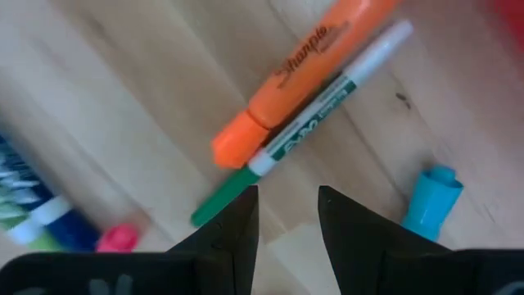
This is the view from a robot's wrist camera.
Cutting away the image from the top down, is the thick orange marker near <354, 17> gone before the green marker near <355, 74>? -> Yes.
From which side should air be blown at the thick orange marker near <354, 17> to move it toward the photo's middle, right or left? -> Right.
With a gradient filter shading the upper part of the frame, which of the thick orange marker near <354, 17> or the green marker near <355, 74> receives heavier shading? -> The thick orange marker.
